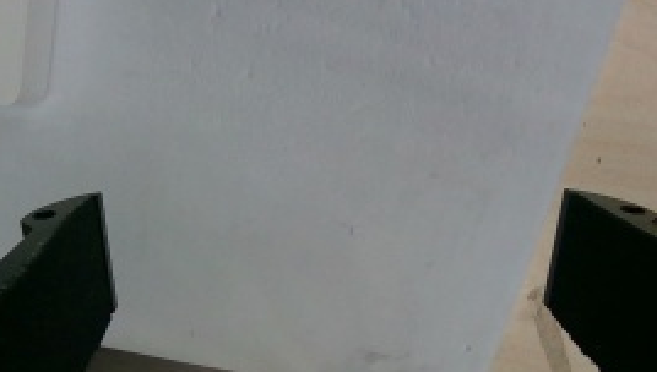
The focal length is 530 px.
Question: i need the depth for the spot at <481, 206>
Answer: 29.5 cm

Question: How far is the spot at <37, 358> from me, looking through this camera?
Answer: 7.1 cm

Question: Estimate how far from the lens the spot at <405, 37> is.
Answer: 27.4 cm

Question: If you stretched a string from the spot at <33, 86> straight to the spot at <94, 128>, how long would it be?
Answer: 3.5 cm

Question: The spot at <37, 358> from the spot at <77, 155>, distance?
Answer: 22.3 cm

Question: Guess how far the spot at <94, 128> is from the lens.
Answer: 26.9 cm

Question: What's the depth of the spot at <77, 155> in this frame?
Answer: 27.1 cm

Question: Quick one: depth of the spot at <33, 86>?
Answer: 24.8 cm

